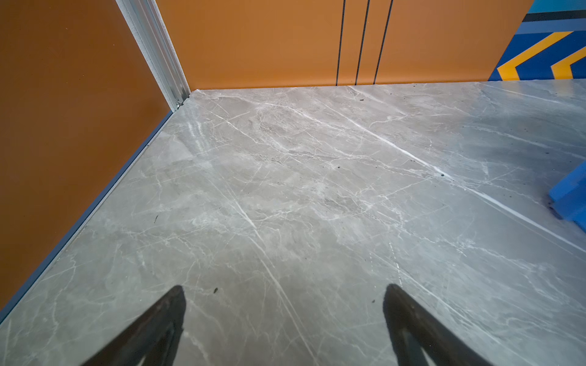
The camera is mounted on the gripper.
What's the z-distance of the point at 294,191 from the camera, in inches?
approximately 9.1 inches

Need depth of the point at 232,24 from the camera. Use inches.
approximately 14.4 inches

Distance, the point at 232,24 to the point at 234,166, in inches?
approximately 10.4 inches

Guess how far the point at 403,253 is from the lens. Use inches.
approximately 7.0 inches

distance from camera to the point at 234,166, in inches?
approximately 10.6 inches

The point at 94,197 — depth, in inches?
approximately 11.1 inches

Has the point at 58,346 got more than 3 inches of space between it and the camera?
yep

